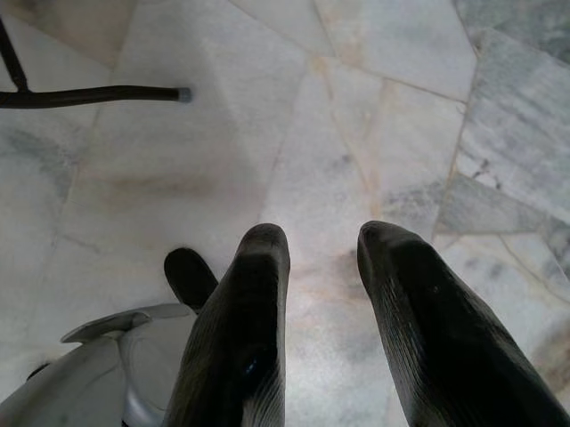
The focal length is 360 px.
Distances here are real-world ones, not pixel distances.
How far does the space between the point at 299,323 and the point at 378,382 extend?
0.607 feet

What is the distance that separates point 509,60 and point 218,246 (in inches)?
27.29

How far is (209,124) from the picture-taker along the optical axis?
0.666m

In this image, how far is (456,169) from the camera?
0.704 meters

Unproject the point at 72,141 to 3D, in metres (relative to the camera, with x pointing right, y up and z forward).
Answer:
(-0.384, 0.123, 0.644)

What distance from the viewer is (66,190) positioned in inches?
25.14

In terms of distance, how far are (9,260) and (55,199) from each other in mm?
130

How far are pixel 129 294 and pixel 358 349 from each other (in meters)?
0.429

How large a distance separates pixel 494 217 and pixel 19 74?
839 millimetres

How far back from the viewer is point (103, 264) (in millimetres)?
637

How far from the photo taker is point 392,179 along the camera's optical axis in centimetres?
69.1

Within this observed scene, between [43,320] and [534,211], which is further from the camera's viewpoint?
[534,211]

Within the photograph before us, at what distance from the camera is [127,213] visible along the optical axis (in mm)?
645

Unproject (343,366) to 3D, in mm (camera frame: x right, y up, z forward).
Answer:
(108, -292, 662)

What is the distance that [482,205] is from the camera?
0.705 metres

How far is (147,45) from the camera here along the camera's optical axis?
0.667 m

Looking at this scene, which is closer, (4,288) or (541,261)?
(4,288)

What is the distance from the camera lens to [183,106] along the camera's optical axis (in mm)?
665

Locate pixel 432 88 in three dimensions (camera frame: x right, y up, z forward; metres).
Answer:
(0.293, 0.241, 0.709)

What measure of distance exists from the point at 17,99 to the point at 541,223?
92.5 centimetres
